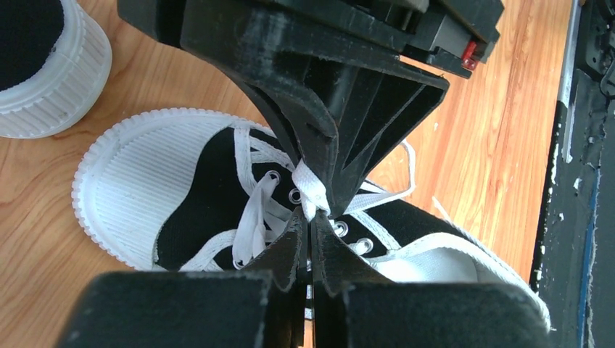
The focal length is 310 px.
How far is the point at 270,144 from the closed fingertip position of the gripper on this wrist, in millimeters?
43

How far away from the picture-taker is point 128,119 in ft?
0.486

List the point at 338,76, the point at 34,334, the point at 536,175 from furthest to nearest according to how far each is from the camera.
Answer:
the point at 536,175, the point at 34,334, the point at 338,76

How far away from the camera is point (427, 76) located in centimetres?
10.1

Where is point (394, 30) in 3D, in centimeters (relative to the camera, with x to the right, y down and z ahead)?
(1.9, -3.4, 7.2)

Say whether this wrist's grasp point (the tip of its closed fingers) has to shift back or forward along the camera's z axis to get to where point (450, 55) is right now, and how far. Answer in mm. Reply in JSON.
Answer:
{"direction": "back", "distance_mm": 61}

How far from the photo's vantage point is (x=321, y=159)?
106 millimetres

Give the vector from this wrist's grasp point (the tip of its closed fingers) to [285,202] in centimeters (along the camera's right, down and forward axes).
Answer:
(-1.3, -0.4, 1.2)

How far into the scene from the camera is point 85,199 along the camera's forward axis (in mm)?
133

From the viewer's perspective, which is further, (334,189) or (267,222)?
(267,222)

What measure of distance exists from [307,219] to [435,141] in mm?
172

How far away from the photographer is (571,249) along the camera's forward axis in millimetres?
304

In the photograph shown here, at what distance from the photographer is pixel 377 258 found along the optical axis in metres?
0.154

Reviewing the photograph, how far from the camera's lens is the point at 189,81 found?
0.627 ft

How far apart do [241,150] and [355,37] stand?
0.339 feet

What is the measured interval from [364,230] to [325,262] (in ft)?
0.254

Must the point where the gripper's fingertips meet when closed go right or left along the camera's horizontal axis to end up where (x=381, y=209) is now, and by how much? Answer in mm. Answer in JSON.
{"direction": "right", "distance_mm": 37}

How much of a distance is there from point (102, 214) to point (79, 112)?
2.22 inches

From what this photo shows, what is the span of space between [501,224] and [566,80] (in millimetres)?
186

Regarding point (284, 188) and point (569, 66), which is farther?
point (569, 66)

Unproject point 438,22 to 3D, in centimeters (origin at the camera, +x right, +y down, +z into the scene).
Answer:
(3.1, -3.8, 7.7)

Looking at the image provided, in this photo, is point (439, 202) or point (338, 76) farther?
point (439, 202)

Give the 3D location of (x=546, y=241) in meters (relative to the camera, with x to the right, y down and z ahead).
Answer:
(0.221, 0.061, 0.294)

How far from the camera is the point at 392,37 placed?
7.3 cm

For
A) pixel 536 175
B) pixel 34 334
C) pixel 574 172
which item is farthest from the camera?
pixel 574 172

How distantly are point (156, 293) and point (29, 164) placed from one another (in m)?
0.180

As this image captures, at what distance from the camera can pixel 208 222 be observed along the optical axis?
0.485 feet
